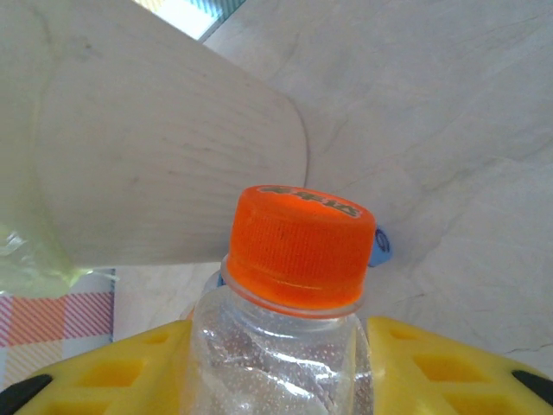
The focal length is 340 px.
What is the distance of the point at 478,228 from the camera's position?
240mm

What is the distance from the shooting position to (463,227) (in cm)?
24.7

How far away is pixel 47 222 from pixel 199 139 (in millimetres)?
112

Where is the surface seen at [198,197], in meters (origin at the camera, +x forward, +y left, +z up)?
(0.266, 0.058, 0.009)

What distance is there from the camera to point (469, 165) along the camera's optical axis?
249 mm

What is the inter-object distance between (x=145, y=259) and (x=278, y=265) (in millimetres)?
220

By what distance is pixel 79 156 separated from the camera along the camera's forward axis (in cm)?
19.6

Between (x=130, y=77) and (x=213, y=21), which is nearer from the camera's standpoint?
(x=130, y=77)

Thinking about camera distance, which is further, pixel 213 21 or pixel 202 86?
pixel 213 21

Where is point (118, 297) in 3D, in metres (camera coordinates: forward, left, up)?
(0.671, 0.305, -0.177)

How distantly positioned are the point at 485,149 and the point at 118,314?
669mm

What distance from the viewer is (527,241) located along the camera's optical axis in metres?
0.219

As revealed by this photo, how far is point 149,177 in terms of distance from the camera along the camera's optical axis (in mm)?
231

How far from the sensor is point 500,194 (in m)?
0.233

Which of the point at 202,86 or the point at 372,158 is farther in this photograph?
the point at 372,158

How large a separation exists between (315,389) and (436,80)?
0.272m

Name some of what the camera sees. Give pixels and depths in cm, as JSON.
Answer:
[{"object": "orange-labelled plastic bottle", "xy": [295, 246], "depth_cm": 7.9}, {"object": "pale-yellow bin", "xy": [130, 156], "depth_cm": 21.8}]

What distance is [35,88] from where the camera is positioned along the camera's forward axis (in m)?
0.175
